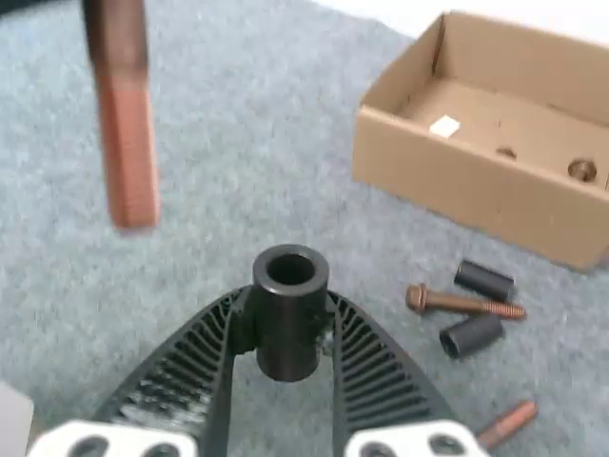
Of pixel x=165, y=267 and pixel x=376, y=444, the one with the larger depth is pixel x=165, y=267.
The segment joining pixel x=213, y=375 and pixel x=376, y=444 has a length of 0.04 metres.
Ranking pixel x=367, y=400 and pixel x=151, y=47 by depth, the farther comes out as pixel x=151, y=47.
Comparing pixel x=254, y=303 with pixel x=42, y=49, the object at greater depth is pixel x=42, y=49.
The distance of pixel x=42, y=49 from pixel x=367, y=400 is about 0.58 metres.
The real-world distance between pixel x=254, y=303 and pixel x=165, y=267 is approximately 0.22 metres.
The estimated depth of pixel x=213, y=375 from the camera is 0.09 metres.
